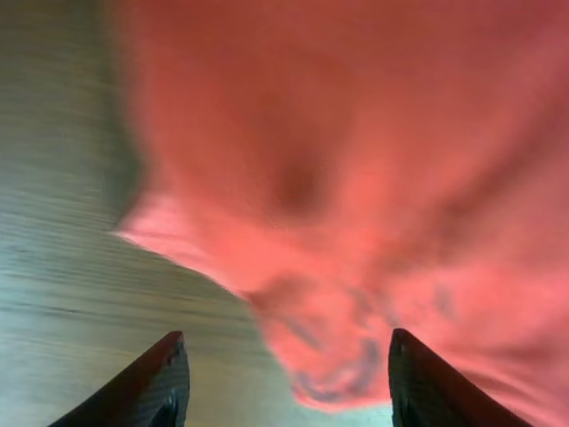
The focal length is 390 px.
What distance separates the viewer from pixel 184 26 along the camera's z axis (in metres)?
0.130

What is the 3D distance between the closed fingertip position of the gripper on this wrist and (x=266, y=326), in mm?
92

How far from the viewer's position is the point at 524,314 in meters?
0.195

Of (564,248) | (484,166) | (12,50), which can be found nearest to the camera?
(12,50)

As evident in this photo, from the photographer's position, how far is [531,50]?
0.141 meters

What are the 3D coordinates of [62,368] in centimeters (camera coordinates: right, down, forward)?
(-10.7, 7.5, 18.6)

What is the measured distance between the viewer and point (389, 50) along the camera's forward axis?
138 mm

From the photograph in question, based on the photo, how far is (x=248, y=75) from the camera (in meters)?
0.137

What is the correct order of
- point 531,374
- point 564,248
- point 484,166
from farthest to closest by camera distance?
point 531,374 > point 564,248 > point 484,166

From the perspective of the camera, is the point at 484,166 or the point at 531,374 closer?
the point at 484,166

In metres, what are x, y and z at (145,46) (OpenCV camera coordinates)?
(-0.047, -0.057, 0.131)

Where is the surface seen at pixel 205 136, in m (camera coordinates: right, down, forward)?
(-0.030, -0.029, 0.145)

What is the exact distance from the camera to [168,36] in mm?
131

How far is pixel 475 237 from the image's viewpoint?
17.3cm

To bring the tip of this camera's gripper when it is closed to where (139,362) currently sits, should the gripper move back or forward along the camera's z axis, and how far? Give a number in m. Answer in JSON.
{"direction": "back", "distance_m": 0.020}

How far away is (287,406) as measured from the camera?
0.209 meters

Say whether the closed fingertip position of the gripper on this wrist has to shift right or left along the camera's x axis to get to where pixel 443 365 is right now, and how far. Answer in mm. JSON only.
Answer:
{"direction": "right", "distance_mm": 30}

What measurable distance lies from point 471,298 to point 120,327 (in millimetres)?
169

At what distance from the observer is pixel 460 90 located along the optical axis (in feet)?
0.477

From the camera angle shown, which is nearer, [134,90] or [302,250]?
[134,90]

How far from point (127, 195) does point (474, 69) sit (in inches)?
5.58

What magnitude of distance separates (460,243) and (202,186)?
11.7 centimetres

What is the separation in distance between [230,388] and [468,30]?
7.63 inches

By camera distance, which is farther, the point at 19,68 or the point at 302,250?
the point at 302,250

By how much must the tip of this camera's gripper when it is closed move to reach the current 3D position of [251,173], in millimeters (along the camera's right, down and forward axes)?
(-14, -50, 58)

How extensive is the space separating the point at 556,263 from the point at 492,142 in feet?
0.252

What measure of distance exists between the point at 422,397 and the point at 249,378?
0.468 feet
